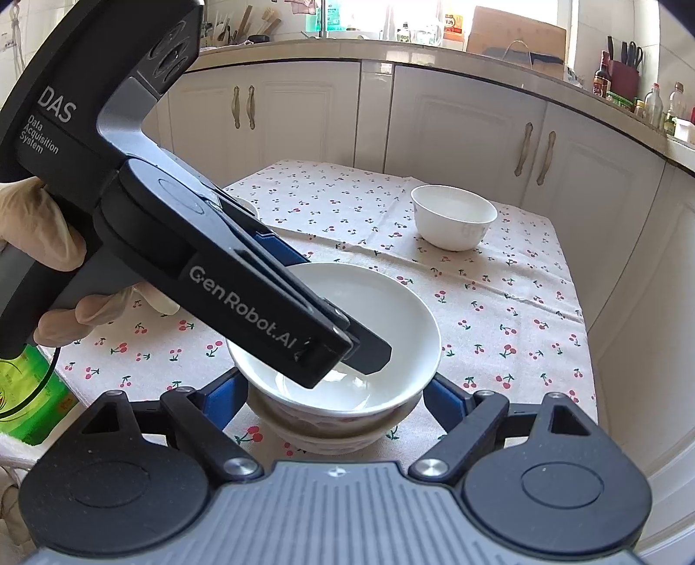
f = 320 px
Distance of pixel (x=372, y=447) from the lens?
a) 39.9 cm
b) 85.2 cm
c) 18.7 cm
c) 18.7 cm
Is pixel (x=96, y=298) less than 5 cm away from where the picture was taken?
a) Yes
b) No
b) No
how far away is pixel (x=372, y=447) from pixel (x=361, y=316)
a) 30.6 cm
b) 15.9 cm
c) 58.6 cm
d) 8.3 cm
d) 8.3 cm
